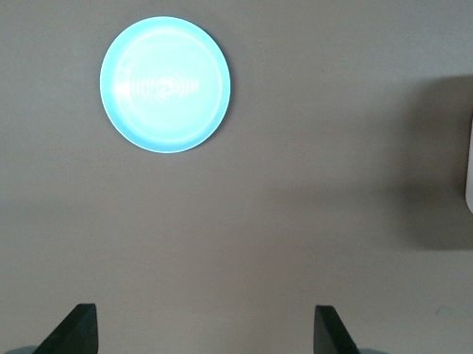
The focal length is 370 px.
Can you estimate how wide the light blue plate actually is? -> 18.4 cm.
